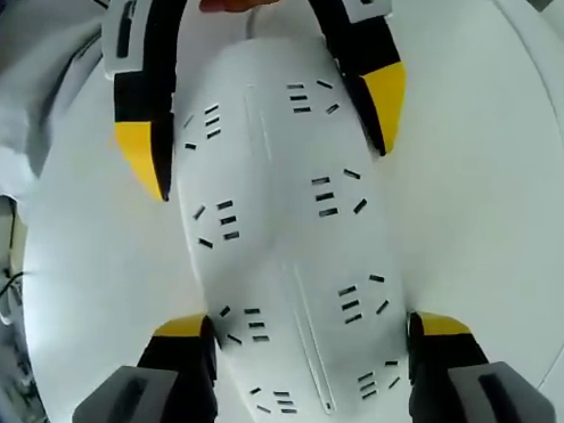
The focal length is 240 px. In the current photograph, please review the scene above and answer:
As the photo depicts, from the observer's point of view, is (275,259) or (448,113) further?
(448,113)

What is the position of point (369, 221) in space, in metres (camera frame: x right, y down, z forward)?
(0.037, 0.004, 0.098)

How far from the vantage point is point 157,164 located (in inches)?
4.04

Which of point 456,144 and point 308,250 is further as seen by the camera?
point 456,144

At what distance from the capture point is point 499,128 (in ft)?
0.36

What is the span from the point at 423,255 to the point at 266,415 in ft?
0.40

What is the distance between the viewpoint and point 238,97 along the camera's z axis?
9.9 cm

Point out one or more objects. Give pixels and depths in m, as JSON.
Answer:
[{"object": "power strip", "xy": [278, 238], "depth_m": 0.094}]

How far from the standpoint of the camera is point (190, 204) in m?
0.11

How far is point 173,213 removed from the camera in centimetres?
13.1

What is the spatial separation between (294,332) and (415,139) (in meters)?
0.12

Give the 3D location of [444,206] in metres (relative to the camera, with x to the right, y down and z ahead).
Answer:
(0.092, -0.003, 0.114)

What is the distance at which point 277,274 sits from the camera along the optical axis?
0.307 feet

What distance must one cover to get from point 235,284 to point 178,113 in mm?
89

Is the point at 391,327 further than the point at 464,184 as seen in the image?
No

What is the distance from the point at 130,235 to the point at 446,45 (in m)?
0.26

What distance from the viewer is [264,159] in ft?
0.31

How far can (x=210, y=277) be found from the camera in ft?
0.33
